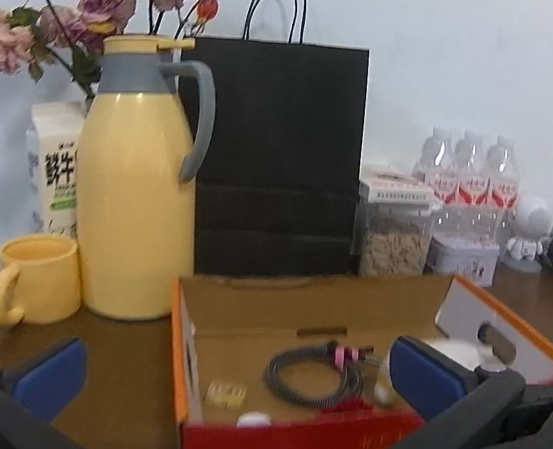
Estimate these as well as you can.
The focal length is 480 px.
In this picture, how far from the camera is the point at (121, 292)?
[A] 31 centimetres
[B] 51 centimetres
[B] 51 centimetres
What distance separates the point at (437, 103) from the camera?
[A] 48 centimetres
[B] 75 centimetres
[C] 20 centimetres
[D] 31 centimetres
[B] 75 centimetres
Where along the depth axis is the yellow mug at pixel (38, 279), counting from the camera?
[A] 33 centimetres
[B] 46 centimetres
[B] 46 centimetres
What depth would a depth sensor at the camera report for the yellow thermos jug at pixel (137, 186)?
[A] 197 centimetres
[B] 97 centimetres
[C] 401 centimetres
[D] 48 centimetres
[D] 48 centimetres
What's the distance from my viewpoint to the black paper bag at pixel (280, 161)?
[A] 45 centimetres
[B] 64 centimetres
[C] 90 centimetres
[B] 64 centimetres
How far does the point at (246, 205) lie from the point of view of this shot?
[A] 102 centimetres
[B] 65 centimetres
[B] 65 centimetres
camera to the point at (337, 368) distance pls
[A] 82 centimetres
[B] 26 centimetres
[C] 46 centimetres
[C] 46 centimetres
